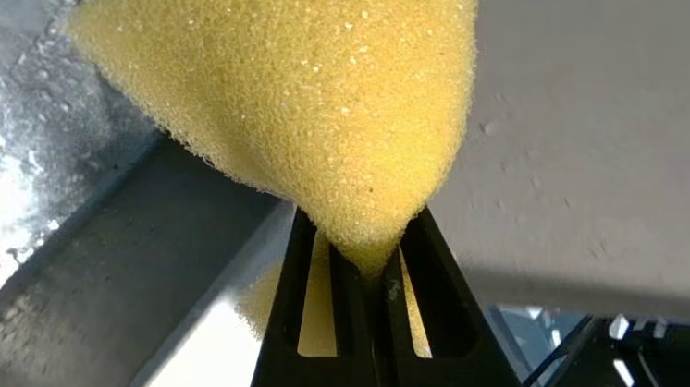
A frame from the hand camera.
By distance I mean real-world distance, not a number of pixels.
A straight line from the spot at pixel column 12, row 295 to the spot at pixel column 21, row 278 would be 0.6 inches long.
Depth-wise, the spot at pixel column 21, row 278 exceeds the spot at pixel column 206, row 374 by 4.8 inches.
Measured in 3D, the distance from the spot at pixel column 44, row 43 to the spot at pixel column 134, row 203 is 6.2 inches.
